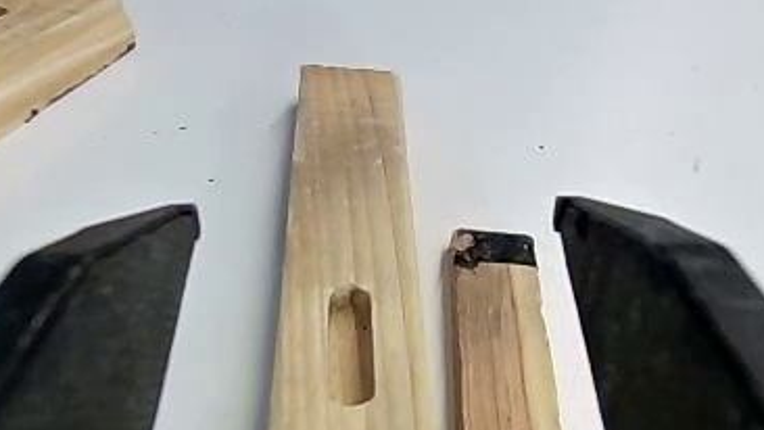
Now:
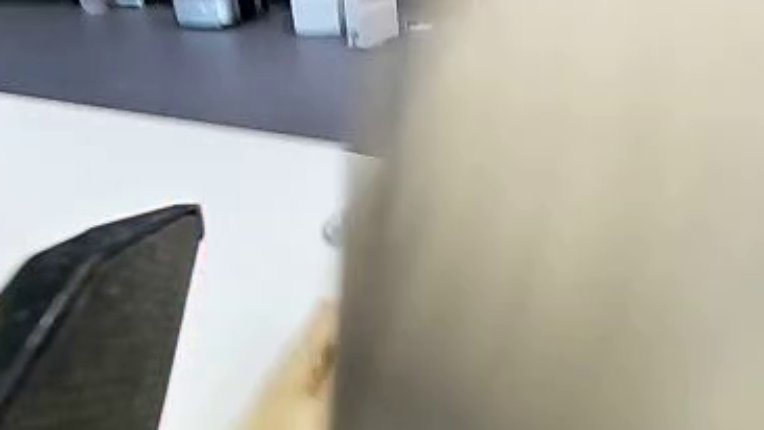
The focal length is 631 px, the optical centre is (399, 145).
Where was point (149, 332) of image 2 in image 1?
on the gripper
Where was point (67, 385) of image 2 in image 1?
on the gripper
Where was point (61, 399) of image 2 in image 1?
on the gripper
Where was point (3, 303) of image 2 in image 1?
on the gripper
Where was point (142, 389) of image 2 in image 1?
on the gripper
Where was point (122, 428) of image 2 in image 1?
on the gripper
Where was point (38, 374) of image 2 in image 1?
on the gripper
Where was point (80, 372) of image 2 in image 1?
on the gripper
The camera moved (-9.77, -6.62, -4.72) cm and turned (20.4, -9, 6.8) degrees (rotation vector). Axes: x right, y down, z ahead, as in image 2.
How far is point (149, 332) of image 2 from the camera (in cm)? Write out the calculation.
Match in image 1: it moves with the camera, so can't triangulate
Depth by eye: about 8.1 cm
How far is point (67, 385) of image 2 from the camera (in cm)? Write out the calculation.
Match in image 1: it moves with the camera, so can't triangulate
Depth by eye: about 6.3 cm
